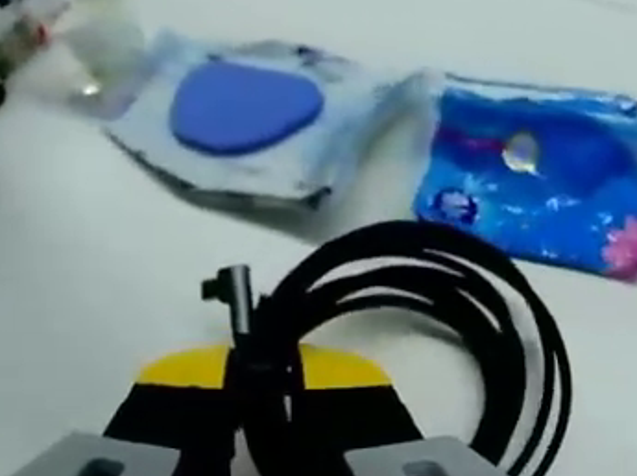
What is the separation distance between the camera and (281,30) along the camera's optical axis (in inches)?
11.03

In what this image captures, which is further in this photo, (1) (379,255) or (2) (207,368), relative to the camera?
(1) (379,255)

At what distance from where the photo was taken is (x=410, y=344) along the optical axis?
145 millimetres

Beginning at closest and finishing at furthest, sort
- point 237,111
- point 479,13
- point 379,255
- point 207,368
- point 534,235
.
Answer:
point 207,368
point 379,255
point 534,235
point 237,111
point 479,13

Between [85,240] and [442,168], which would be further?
[85,240]

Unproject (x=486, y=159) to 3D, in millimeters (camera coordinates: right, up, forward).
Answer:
(78, 33, 166)

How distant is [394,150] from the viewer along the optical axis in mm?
195

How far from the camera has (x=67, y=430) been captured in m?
0.145

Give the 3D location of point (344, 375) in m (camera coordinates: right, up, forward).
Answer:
(0.007, -0.034, 0.093)

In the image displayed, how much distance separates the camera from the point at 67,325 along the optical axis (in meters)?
0.176

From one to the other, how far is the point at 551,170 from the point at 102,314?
22.9cm

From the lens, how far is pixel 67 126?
0.282m

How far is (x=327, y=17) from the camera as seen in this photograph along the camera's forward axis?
0.912 feet

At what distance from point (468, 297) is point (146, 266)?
15.1 centimetres

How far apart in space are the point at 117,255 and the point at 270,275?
0.091 metres

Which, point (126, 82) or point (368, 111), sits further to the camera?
point (126, 82)

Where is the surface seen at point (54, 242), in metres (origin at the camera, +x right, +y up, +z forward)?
(-0.168, -0.009, 0.211)

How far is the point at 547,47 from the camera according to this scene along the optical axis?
0.210 meters

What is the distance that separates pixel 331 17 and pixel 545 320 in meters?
0.266

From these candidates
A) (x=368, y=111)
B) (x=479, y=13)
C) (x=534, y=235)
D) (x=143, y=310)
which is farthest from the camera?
(x=479, y=13)

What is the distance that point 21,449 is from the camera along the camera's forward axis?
0.457 feet

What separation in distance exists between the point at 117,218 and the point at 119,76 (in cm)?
12.8

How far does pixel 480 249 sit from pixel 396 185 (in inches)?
2.62
